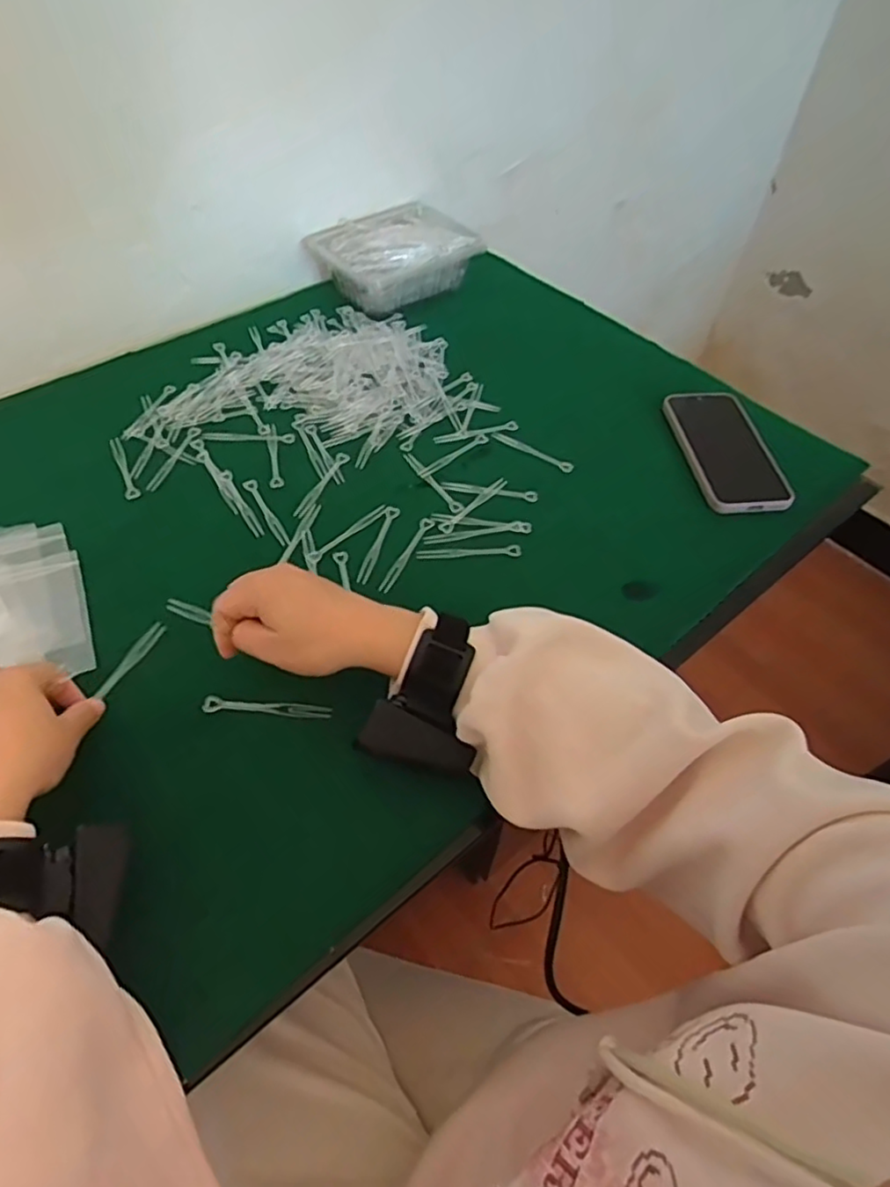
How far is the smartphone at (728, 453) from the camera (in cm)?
63.8
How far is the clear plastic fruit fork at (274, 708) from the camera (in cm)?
46.1
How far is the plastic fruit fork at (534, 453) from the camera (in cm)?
63.5
